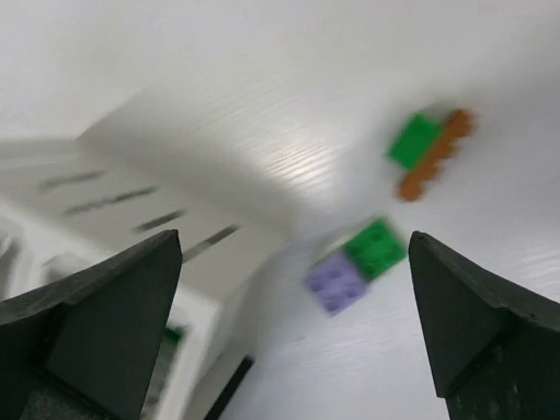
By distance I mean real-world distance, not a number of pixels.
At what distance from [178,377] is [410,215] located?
17.2 centimetres

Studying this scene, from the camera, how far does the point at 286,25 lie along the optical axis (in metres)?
0.281

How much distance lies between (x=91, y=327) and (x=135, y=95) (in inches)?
10.25

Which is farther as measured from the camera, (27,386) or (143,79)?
(143,79)

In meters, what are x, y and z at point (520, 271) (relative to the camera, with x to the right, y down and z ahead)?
(0.156, 0.040, 0.270)

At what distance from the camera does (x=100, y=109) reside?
1.095ft

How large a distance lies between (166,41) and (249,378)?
262 millimetres

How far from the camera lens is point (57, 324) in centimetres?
8.5

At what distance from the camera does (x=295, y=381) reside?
334mm

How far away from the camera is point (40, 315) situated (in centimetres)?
8.2

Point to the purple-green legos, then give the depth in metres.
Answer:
(355, 265), 0.281 metres

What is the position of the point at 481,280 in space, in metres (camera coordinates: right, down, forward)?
(0.046, 0.016, 0.096)

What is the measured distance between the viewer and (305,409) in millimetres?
337

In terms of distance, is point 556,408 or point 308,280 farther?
point 308,280

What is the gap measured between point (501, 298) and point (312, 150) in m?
0.217

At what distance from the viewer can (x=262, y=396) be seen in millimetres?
345

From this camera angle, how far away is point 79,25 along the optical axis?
0.325 m
